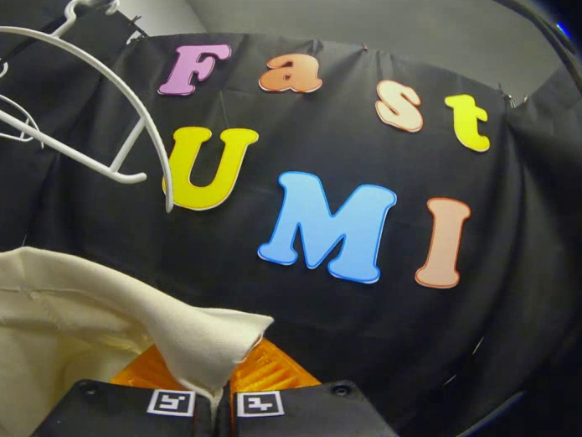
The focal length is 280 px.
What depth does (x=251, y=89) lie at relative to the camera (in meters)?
0.76

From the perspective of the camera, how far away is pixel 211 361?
3.45 inches

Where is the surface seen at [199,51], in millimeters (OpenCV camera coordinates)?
(-309, -740, 812)

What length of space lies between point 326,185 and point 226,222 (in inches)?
11.16

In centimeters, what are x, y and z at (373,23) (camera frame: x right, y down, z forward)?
(78.7, -161.8, 147.7)

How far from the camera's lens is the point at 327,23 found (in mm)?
1600

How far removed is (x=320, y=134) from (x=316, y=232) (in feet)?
1.01

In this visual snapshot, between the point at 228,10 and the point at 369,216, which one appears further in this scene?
the point at 228,10

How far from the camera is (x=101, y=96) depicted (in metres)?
0.79

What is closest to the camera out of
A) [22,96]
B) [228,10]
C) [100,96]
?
[22,96]

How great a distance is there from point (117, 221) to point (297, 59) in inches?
33.94

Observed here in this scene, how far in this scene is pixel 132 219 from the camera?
0.69 meters

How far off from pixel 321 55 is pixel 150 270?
3.219 feet

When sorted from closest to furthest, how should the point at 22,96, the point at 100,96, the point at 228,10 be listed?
the point at 22,96 < the point at 100,96 < the point at 228,10

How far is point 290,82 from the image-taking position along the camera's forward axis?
2.510 feet

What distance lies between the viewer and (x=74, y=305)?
11.2 centimetres

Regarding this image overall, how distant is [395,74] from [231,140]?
2.140 feet

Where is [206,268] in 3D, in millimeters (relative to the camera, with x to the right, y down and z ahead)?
(-215, 152, 664)

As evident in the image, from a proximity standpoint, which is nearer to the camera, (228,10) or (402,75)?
(402,75)

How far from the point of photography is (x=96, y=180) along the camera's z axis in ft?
2.35

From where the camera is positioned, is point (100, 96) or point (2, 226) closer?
point (2, 226)

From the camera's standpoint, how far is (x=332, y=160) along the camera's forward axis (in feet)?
2.33

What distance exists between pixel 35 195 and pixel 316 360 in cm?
118.6
